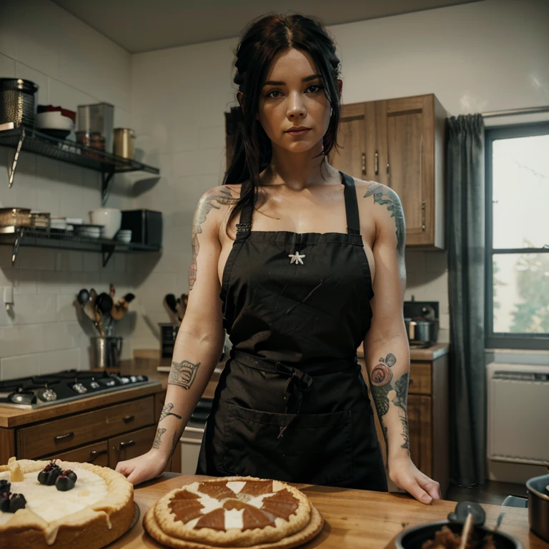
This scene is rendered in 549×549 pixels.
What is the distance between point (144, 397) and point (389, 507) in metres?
2.28

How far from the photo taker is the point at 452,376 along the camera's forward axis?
12.1 feet

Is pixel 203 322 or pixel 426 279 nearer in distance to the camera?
pixel 203 322

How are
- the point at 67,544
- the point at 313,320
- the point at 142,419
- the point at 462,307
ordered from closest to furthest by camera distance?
the point at 67,544 → the point at 313,320 → the point at 142,419 → the point at 462,307

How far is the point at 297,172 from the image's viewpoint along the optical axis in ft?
4.99

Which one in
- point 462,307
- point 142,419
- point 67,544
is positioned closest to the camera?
point 67,544

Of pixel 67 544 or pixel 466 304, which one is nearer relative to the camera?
pixel 67 544

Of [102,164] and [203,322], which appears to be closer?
[203,322]

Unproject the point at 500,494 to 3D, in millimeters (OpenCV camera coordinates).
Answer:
(1285, 1249, 3506)

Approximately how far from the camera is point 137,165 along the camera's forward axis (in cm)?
390

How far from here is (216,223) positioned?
1461 mm

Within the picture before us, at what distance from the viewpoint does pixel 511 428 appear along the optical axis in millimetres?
3559

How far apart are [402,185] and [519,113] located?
840 mm

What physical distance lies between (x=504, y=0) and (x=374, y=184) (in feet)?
9.20

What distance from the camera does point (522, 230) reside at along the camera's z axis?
386 cm

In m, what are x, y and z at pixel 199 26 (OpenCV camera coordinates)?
(-0.49, -1.63, 4.05)

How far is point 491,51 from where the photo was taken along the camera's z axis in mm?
3688

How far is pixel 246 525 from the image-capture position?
86 cm

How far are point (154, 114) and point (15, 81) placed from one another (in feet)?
4.86

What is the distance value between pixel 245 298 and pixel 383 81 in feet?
9.59

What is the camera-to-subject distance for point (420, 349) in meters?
3.38

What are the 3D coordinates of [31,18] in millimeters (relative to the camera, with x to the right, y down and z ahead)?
(-1358, -1434, 3453)

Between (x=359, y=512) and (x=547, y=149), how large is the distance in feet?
11.1
